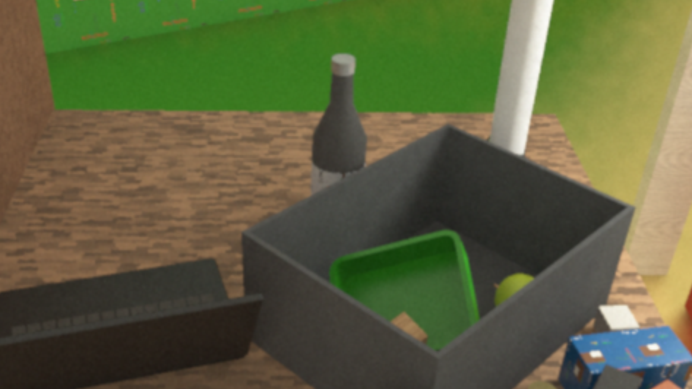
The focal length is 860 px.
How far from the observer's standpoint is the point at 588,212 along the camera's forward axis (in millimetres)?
1148

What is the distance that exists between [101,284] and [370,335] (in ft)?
1.463

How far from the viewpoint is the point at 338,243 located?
117.4cm

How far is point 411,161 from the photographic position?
1227 millimetres

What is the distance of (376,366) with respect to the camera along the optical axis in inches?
36.67

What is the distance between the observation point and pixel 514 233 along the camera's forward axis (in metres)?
1.251

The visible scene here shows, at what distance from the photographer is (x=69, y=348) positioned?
894 mm

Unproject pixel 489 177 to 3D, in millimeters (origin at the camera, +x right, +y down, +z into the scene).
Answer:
(206, -23, 1245)

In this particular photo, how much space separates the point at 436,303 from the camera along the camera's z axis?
1.076 metres

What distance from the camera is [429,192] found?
1.300 meters

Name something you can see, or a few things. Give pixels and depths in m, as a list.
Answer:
- laptop (113, 340): 0.905 m

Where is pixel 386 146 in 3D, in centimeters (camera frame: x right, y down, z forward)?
(7.3, -8.4, 154.9)
